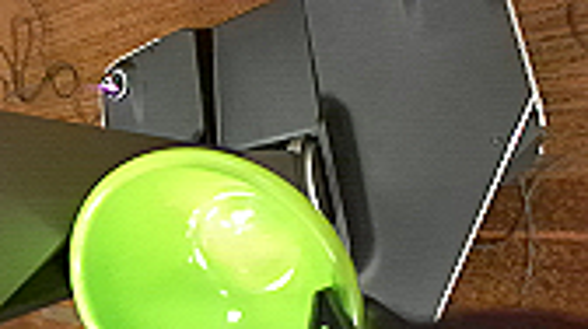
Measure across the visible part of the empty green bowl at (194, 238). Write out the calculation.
Actual size ≈ 9.9 cm
Endpoints: (71, 238), (337, 238)
Apparent size = 337 − 71 = 266 px
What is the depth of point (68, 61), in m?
0.914
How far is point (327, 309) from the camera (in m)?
0.108
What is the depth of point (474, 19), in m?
0.356
